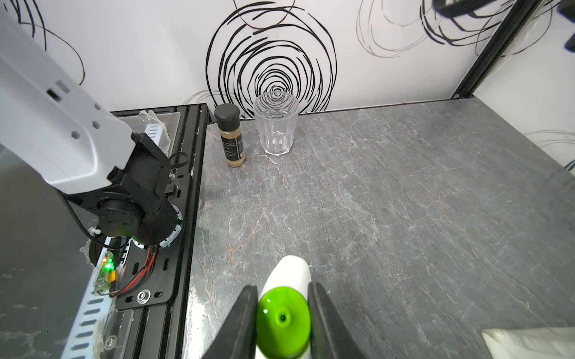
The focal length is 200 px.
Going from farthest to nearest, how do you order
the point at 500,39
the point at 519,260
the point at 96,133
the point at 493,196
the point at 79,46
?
the point at 500,39 → the point at 79,46 → the point at 493,196 → the point at 519,260 → the point at 96,133

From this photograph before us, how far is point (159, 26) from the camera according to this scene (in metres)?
0.384

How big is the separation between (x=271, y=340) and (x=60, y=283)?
361 millimetres

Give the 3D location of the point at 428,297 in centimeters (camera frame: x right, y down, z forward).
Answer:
(19.3, 14.7, 26.4)

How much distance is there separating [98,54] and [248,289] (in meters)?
0.549

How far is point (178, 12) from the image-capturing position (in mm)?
373

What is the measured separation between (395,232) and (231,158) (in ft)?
0.995

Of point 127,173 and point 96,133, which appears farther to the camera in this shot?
point 127,173

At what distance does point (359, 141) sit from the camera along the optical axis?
0.437m

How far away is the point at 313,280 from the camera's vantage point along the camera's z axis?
27.7 cm

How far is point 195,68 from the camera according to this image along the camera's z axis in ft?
1.471

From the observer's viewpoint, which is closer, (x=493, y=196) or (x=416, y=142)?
(x=493, y=196)

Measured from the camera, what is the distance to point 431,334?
0.792ft

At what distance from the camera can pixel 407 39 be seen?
0.467 meters

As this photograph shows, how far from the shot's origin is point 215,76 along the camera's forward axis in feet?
1.530

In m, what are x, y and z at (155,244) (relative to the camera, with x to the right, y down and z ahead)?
(-0.179, 0.088, 0.285)

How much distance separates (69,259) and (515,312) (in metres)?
0.605

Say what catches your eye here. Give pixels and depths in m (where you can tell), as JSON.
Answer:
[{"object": "white soap bottle", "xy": [292, 273]}, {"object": "tabletop", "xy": [404, 217], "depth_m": 0.331}]
